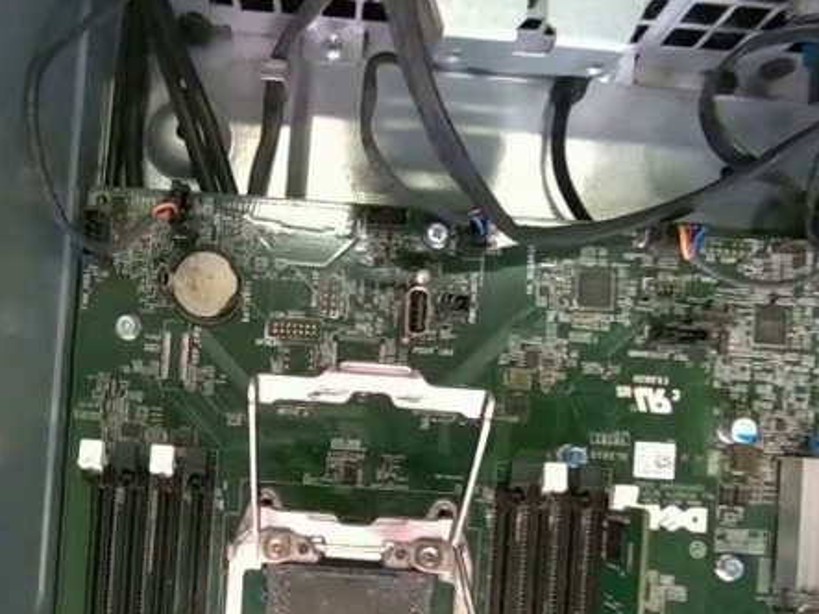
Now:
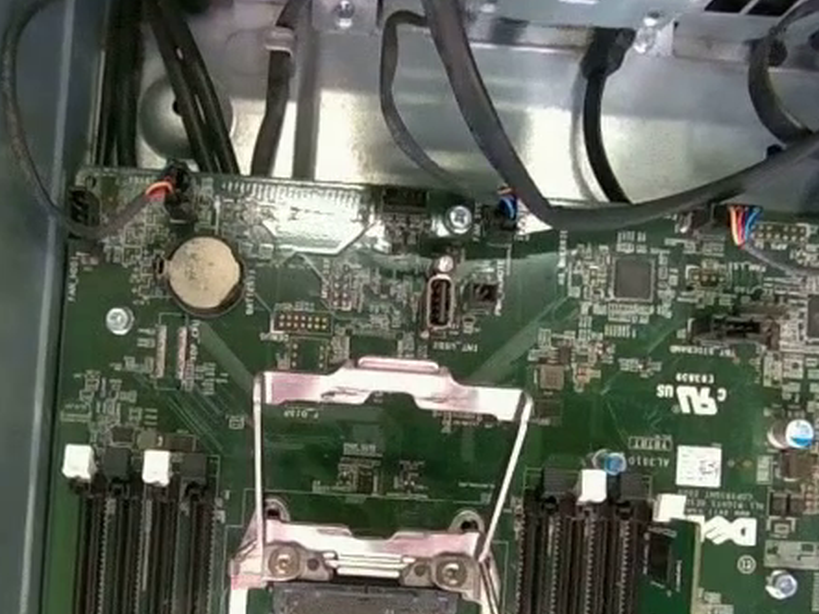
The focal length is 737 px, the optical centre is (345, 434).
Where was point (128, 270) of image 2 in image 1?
[136, 282]
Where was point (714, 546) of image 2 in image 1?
[668, 533]
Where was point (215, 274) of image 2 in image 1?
[215, 285]
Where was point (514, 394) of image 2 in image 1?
[480, 395]
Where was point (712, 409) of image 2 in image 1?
[667, 408]
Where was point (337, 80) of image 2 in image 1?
[327, 107]
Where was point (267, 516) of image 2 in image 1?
[261, 505]
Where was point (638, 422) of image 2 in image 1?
[599, 420]
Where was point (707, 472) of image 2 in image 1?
[662, 465]
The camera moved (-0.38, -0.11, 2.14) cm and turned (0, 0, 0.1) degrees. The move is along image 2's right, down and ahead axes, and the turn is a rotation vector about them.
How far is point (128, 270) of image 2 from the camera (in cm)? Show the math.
Match in image 1: (136, 282)
Lens distortion: small
Corrected for the turn = (136, 282) rotated by (0, 0, -0.1) degrees = (136, 282)
Shift in y = 282 - 270 = 12 px
Pixels from centre = 282 - 434 = -152 px
Depth = (focal length × move down - pixels from centre × move ahead) / shift = (737 × (-0.11) - (-152) × 2.14) / 12 = (-81.07 - (-325.28)) / 12 = 244.21 / 12 = 20.4 cm
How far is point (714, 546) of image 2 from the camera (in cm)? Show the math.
Match in image 1: (668, 533)
Lens distortion: small
Corrected for the turn = (668, 533) rotated by (0, 0, -0.1) degrees = (668, 532)
Shift in x = 668 - 714 = -46 px
Pixels from centre = 668 - 345 = 323 px
Depth = (focal length × move right - pixels from centre × move ahead) / shift = (737 × (-0.38) - 323 × 2.14) / (-46) = (-280.06 - 691.22) / (-46) = -971.28 / (-46) = 21.1 cm
